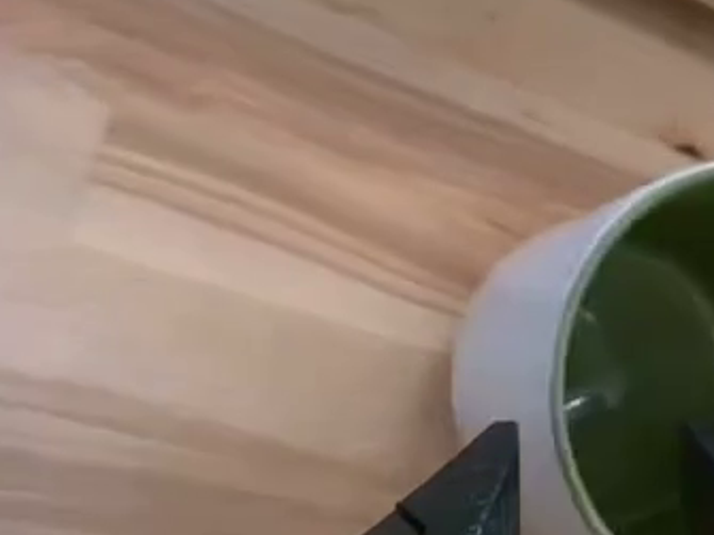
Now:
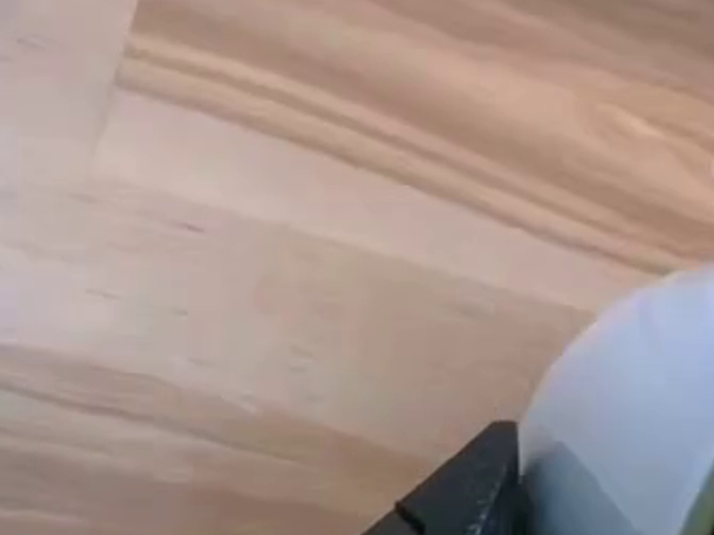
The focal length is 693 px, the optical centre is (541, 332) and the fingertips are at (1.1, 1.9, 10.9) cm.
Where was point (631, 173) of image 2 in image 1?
[476, 259]
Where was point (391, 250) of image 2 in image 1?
[300, 307]
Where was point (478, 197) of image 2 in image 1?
[364, 272]
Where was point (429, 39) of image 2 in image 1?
[325, 157]
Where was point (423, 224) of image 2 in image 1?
[324, 290]
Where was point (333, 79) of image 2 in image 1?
[255, 183]
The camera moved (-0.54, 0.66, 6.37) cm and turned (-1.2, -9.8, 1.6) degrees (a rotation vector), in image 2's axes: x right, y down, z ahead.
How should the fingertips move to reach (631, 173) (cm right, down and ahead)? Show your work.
In image 1: (476, 259)
Lens distortion: small
With the camera's turn undone = (476, 259) rotated by (1.2, 9.8, -1.6) degrees = (593, 245)
Parallax in y = 245 − 173 = 72 px
Pixels from centre = 245 − 332 = -87 px
Depth = (focal length × move down − pixels from centre × move ahead) ÷ parallax = (693 × 0.66 − (-87) × 6.37) ÷ 72 = (457.38 − (-554.19)) ÷ 72 = 1011.57 ÷ 72 = 14.0 cm
Right of the camera = (x − centre x) × depth ÷ focal length = (631 − 541) × 14.0 ÷ 693 = 1.8 cm
Down from the camera = (y − centre y) × depth ÷ focal length = (173 − 332) × 14.0 ÷ 693 = -3.2 cm
From the fingertips = (right, down, depth) − fingertips = (1.8, -3.2, 14.0) − (1.1, 1.9, 10.9) = (0.7, -5.1, 3.1) cm
Would the fingertips close on that exact spot? no
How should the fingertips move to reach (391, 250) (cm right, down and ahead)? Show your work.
In image 1: (300, 307)
Lens distortion: small
With the camera's turn undone = (300, 307) rotated by (1.2, 9.8, -1.6) degrees = (426, 299)
Parallax in y = 299 − 250 = 49 px
Pixels from centre = 299 − 332 = -33 px
Depth = (focal length × move down − pixels from centre × move ahead) ÷ parallax = (693 × 0.66 − (-33) × 6.37) ÷ 49 = (457.38 − (-210.21)) ÷ 49 = 667.59 ÷ 49 = 13.6 cm
Right of the camera = (x − centre x) × depth ÷ focal length = (391 − 541) × 13.6 ÷ 693 = -2.9 cm
Down from the camera = (y − centre y) × depth ÷ focal length = (250 − 332) × 13.6 ÷ 693 = -1.6 cm
From the fingertips = (right, down, depth) − fingertips = (-2.9, -1.6, 13.6) − (1.1, 1.9, 10.9) = (-4.0, -3.5, 2.7) cm
Would the fingertips close on that exact spot? no
